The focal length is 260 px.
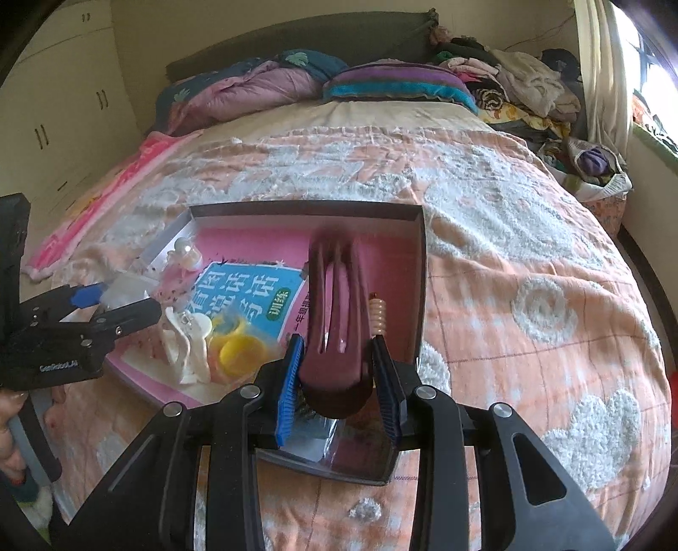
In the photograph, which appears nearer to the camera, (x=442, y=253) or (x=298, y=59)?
(x=442, y=253)

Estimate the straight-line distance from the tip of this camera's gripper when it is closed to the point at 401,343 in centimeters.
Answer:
6.2

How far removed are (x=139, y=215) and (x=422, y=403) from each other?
57.1cm

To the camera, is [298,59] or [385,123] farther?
[298,59]

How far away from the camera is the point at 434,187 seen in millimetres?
327

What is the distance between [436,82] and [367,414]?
1124 mm

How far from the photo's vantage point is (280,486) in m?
0.120

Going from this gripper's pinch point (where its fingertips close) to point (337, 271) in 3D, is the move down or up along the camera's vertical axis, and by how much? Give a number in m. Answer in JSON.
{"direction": "up", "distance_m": 0.040}

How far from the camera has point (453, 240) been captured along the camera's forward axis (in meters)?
0.239

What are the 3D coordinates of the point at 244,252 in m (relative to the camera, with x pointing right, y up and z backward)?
(-0.101, 0.028, -0.272)

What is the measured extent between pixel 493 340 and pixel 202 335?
215mm

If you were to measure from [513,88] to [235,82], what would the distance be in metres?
1.451

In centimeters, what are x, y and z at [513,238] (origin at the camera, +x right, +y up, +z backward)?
(19.5, 4.3, -23.8)

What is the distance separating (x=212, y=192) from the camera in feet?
1.320

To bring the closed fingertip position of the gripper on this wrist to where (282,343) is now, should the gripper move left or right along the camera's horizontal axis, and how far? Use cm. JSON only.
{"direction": "left", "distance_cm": 4.1}

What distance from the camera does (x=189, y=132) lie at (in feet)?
3.302

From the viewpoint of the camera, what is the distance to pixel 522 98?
87.8 centimetres

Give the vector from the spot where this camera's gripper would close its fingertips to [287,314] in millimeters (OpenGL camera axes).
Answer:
(-40, 7, -75)

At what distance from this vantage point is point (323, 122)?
0.657 m

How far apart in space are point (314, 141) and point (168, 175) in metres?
0.396

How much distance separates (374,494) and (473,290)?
17.1 cm

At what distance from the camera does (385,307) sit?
0.654ft

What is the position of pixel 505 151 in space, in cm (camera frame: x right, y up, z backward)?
(35.2, 26.4, -41.1)

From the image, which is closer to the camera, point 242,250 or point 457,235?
point 457,235

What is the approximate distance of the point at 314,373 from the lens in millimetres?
103

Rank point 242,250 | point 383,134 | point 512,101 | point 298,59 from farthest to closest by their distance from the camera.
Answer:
point 512,101, point 298,59, point 383,134, point 242,250

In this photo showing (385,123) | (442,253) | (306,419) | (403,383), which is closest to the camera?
(403,383)
